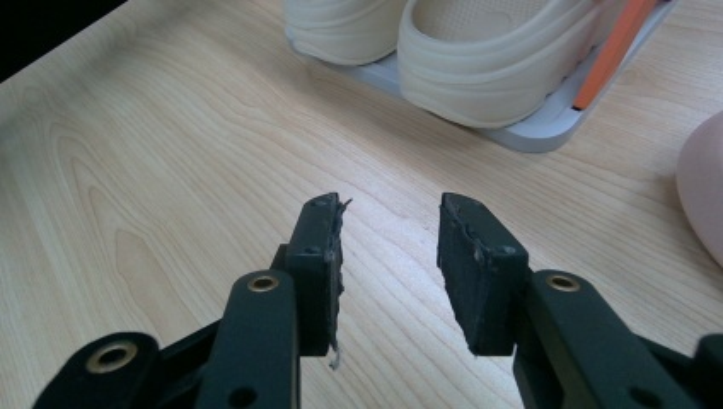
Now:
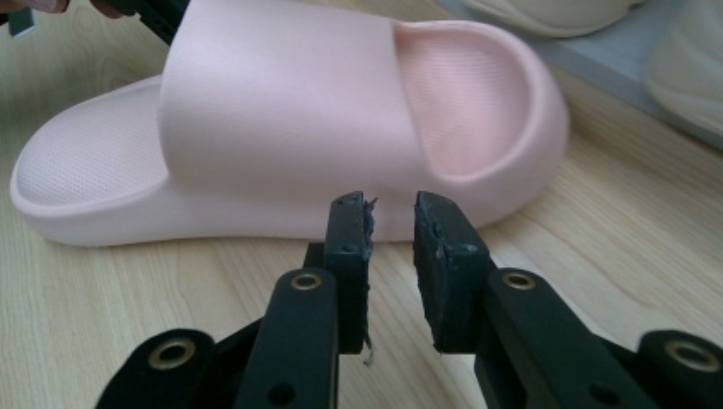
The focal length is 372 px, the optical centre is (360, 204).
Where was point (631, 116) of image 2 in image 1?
[404, 108]
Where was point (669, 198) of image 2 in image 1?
[419, 153]
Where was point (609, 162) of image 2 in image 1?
[389, 138]
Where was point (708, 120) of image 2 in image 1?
[414, 103]
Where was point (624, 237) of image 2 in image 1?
[392, 180]
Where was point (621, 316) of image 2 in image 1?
[386, 224]
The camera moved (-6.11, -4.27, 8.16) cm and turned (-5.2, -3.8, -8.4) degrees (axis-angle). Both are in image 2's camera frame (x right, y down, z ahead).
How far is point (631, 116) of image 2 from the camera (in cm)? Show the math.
Same point in image 1: (404, 108)
Lens distortion: small
Corrected for the turn = (404, 108) rotated by (5.2, 3.8, 8.4) degrees = (447, 79)
Shift in x = 447 - 631 = -184 px
Pixels from centre = 447 - 360 = 87 px
Depth = (focal length · move right - pixels from centre · move ahead) / shift = (372 · (-6.11) - 87 · 8.16) / (-184) = (-2272.92 - 709.92) / (-184) = -2982.84 / (-184) = 16.2 cm
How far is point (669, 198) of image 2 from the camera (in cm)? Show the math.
Same point in image 1: (419, 153)
Lens distortion: small
Corrected for the turn = (419, 153) rotated by (5.2, 3.8, 8.4) degrees = (455, 129)
Shift in x = 455 - 669 = -214 px
Pixels from centre = 455 - 360 = 95 px
Depth = (focal length · move right - pixels from centre · move ahead) / shift = (372 · (-6.11) - 95 · 8.16) / (-214) = (-2272.92 - 775.2) / (-214) = -3048.12 / (-214) = 14.2 cm
